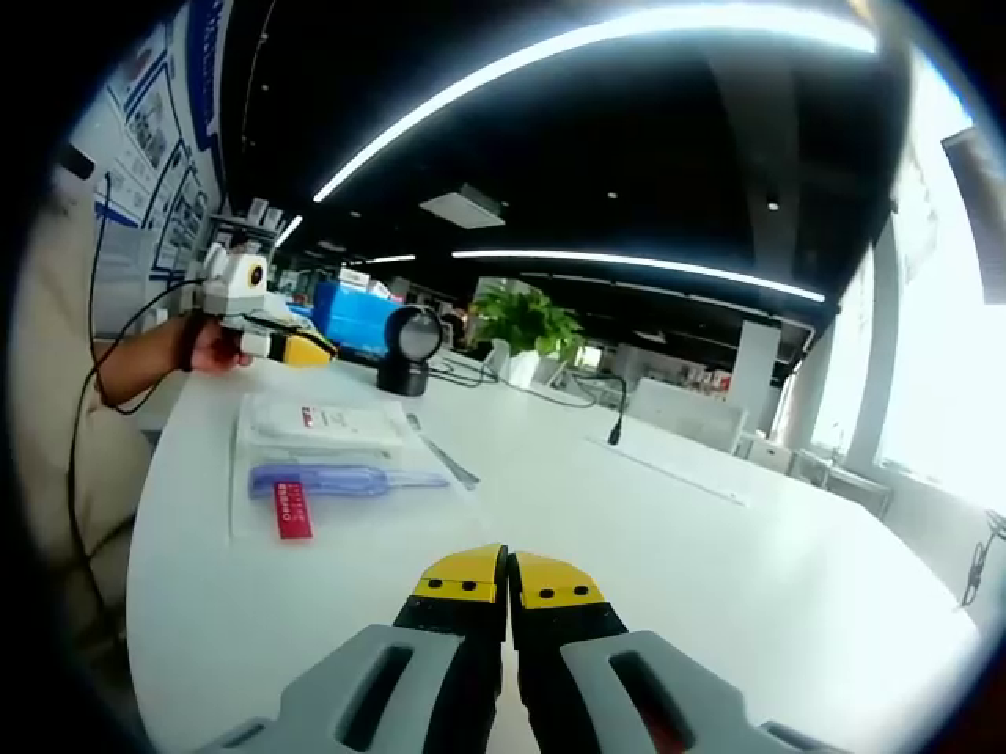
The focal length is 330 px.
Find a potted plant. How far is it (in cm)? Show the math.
Location: (525, 321)
Endpoints: (497, 289), (544, 356)
Span in pixels = √((544 − 497)² + (356 − 289)²) = 82 px
Real span ≈ 25.0 cm
Distance = focal length × real span ÷ span in pixels = 330 × 25.0 ÷ 82 = 100.6 cm
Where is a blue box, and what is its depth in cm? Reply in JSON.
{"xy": [351, 318], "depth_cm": 71.2}
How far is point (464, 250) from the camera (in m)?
5.031
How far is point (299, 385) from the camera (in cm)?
35.3
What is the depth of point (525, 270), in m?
5.358
